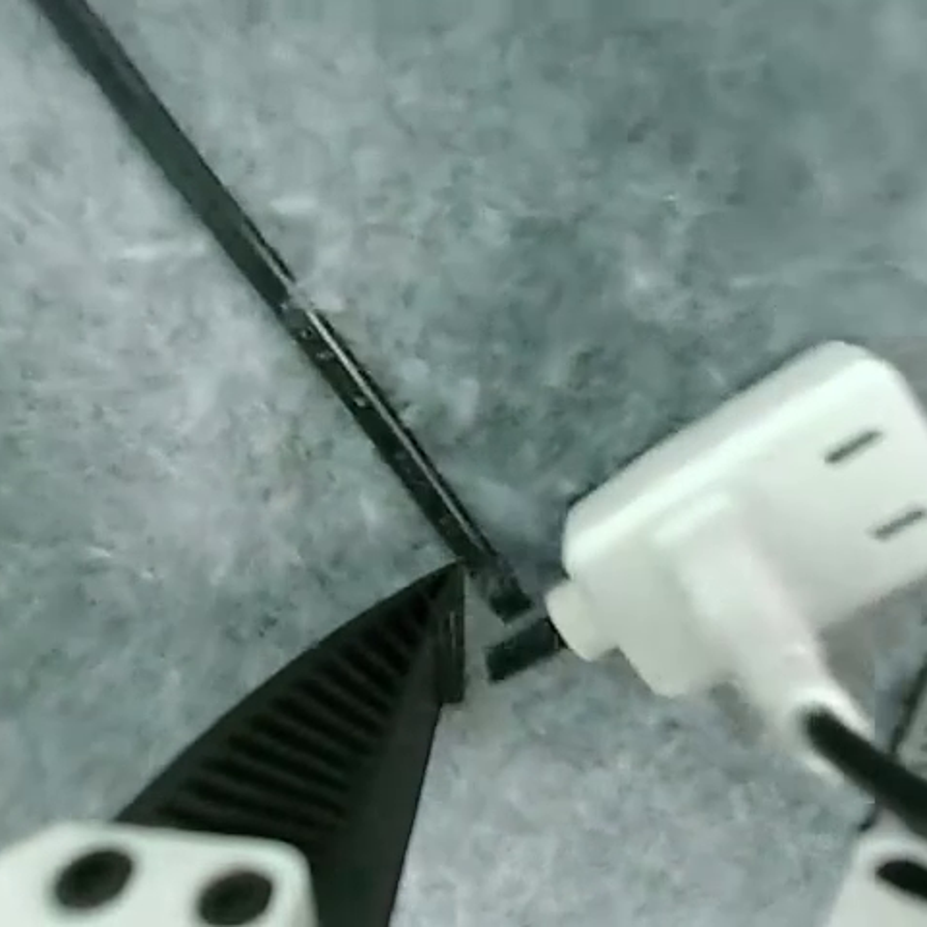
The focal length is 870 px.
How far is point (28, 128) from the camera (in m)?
0.12
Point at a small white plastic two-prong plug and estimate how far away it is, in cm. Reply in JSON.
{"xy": [810, 501], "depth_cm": 10.6}
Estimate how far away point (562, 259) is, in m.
0.12
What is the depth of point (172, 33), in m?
0.11
